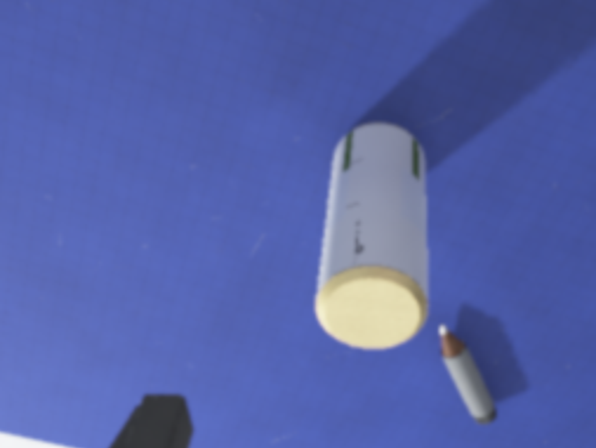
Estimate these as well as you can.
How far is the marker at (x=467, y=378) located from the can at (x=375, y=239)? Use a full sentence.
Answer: Taking depth into account, the marker at (x=467, y=378) and the can at (x=375, y=239) are 23 cm apart.
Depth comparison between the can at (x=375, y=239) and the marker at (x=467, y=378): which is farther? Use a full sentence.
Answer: Out of the can at (x=375, y=239) and the marker at (x=467, y=378), the one further from the camera is the marker.
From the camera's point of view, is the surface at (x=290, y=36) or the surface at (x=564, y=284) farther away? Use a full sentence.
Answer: Between the surface at (x=564, y=284) and the surface at (x=290, y=36), the more distant from the lens is the surface at (x=564, y=284).
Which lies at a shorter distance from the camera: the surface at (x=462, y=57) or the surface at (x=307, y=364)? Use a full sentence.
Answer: In this photo, of the surface at (x=462, y=57) and the surface at (x=307, y=364), the one closer to the camera is the surface at (x=462, y=57).
